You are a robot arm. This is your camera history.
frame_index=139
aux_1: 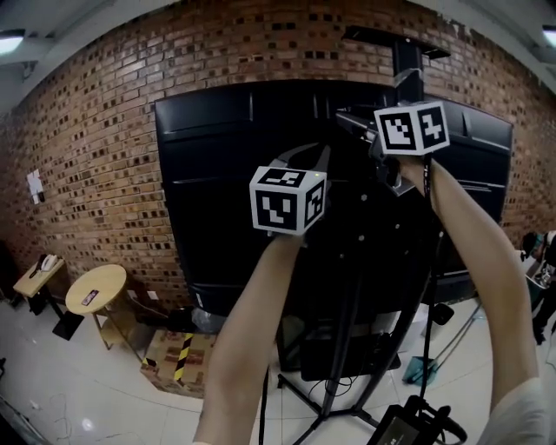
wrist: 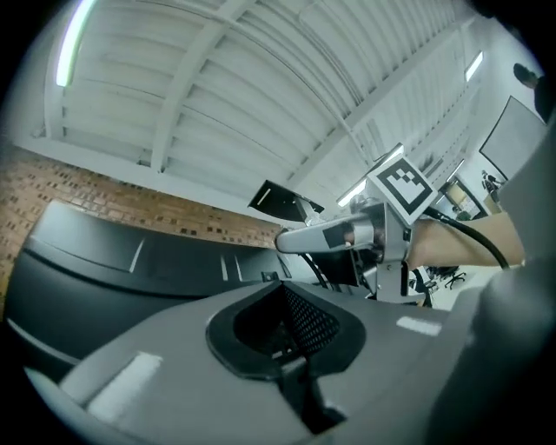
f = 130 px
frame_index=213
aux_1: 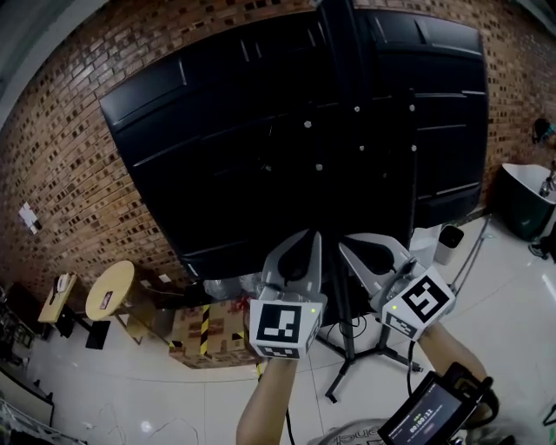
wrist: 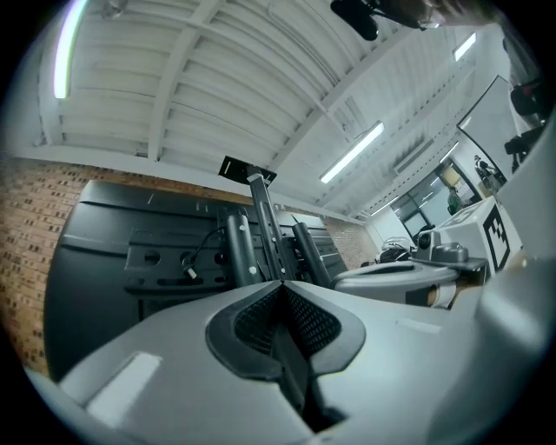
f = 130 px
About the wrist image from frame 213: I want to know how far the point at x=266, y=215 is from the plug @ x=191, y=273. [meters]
About 0.251 metres, straight-line.

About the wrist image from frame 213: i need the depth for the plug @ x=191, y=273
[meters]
Its depth is about 0.216 metres.

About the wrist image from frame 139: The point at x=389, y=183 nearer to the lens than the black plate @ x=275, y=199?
Yes

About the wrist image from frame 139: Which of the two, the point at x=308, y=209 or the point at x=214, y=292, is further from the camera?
Farther: the point at x=308, y=209

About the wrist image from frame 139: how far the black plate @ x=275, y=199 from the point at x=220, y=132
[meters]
They're about 1.167 metres apart.

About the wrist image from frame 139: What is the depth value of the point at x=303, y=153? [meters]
Somewhere near 1.471 metres.

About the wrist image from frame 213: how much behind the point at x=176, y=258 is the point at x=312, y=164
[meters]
1.847 metres, approximately.

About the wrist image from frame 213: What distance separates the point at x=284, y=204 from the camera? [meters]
Around 2.220 metres.

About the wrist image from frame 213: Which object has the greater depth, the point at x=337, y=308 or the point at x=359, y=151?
I think the point at x=359, y=151.

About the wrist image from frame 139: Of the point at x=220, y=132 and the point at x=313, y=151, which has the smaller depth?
The point at x=220, y=132 sits closer.

